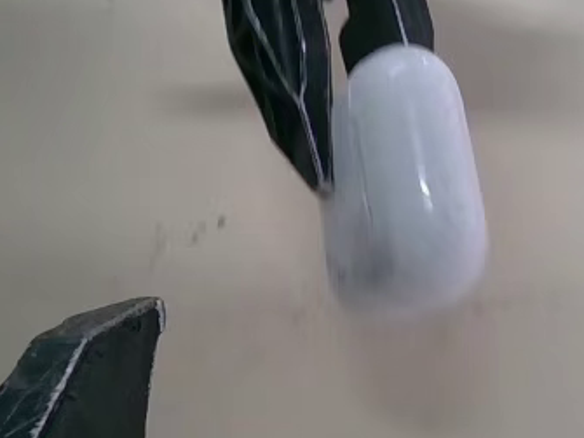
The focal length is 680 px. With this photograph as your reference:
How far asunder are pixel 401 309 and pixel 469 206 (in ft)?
0.07

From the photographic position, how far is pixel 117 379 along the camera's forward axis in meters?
0.08

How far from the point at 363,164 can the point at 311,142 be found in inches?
0.69

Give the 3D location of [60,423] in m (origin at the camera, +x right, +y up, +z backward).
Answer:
(-0.023, -0.020, -0.068)

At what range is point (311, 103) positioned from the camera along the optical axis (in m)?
0.14

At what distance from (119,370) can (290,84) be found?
7.8 cm

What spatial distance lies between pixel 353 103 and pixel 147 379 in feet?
0.21

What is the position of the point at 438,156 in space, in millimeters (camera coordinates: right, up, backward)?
(26, 11, -121)

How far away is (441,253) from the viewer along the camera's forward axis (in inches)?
4.59

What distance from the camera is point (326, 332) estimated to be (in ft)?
0.64

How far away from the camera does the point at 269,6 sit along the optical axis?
15.0 centimetres

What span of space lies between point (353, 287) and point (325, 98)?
0.04m

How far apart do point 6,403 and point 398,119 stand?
0.08m

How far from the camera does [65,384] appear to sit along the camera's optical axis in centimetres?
7.0

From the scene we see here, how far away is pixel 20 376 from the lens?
72 millimetres

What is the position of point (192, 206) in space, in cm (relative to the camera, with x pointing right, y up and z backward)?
(-2.9, 0.4, -20.8)

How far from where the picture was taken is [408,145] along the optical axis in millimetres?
122

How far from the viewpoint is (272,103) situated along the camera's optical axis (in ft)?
0.49
